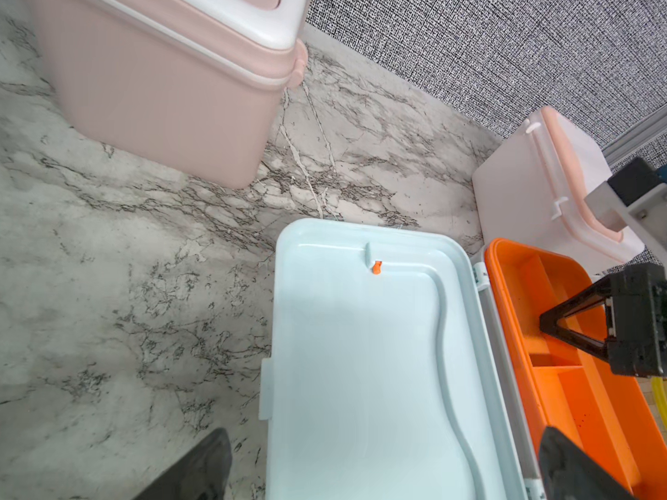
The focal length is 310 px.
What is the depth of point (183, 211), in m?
0.27
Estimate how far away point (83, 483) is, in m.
0.18
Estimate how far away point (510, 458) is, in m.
0.20
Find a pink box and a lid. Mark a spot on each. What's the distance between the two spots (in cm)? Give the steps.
Pink box: pixel (171, 67), depth ≈ 20.7 cm
Lid: pixel (391, 449), depth ≈ 18.3 cm
Difference in the image plane ≈ 27.2 cm
Depth difference = 20.7 − 18.3 = 2.4 cm
Total distance = √(difference in the image plane² + depth difference²) = √(27.2² + 2.4²) = 27.3 cm
